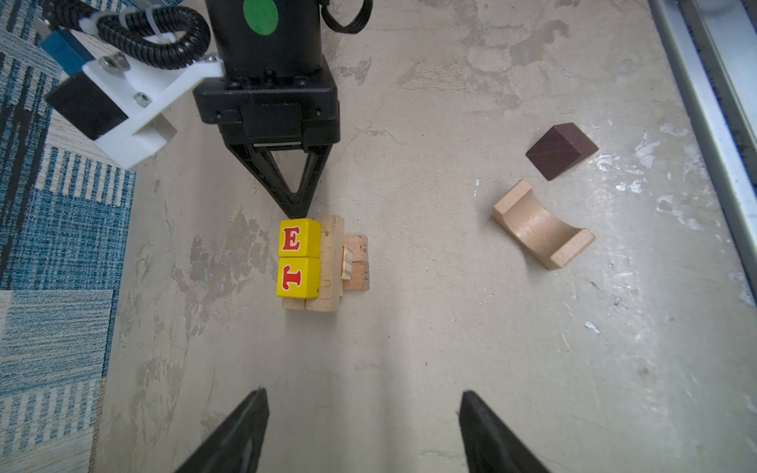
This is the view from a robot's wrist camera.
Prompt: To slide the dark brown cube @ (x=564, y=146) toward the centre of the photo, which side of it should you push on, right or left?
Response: Right

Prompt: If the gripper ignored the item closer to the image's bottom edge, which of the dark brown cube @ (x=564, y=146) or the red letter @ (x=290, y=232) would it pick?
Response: The dark brown cube

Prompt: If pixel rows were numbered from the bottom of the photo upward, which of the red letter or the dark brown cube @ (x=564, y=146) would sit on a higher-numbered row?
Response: The dark brown cube

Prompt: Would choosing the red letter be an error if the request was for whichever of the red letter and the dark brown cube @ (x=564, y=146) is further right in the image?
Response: Yes

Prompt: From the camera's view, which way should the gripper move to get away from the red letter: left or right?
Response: Right

